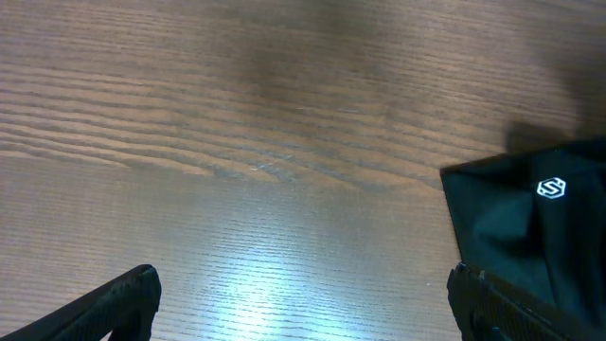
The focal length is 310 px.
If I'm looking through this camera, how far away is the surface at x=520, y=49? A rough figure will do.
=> Looks like 29 centimetres.
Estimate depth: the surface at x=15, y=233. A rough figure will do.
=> Around 27 centimetres.
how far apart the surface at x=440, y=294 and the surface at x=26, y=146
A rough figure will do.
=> About 40 centimetres.
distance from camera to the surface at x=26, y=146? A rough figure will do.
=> Depth: 27 centimetres.
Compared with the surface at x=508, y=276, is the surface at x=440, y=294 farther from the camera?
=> Yes.
